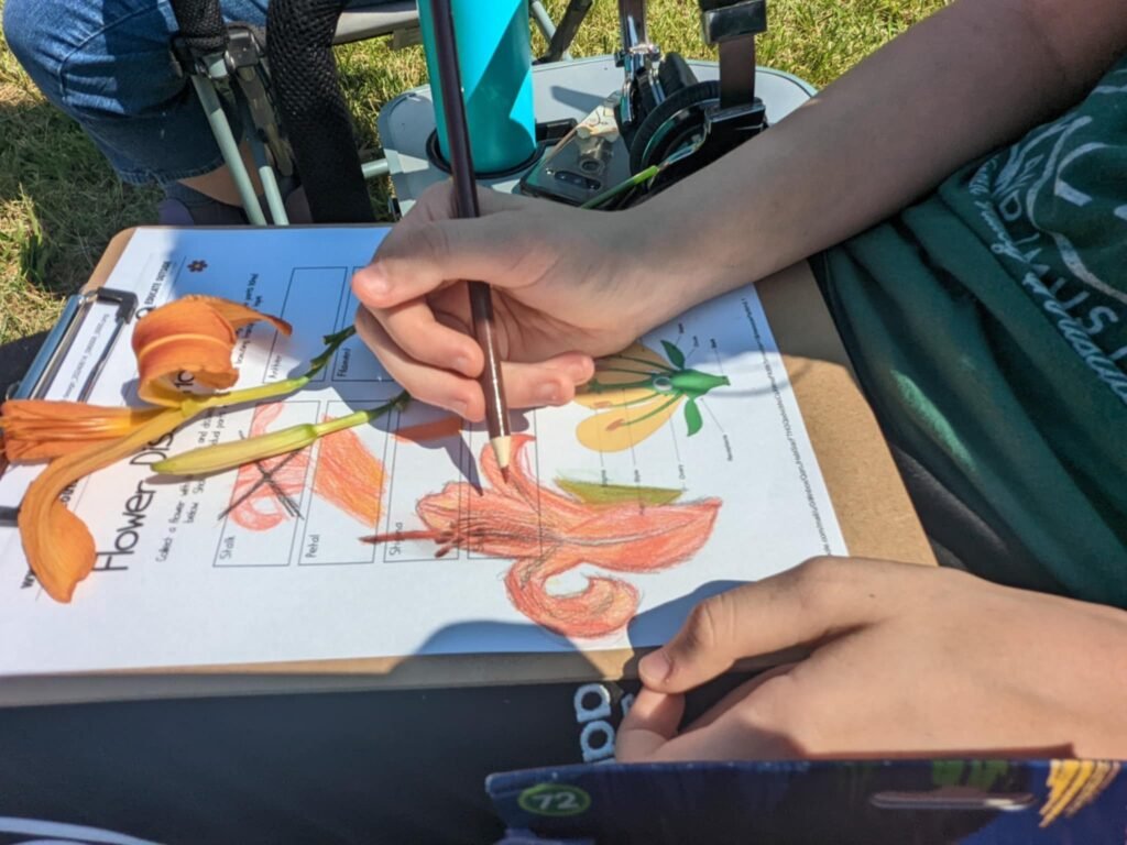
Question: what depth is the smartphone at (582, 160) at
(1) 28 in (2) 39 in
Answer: 2

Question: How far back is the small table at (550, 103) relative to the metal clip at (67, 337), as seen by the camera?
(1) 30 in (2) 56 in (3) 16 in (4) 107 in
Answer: 3

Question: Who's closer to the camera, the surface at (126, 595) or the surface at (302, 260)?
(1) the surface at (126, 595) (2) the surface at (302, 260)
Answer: 1

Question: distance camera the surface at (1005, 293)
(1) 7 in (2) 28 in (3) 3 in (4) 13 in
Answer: 2

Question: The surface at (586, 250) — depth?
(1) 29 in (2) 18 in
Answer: 1

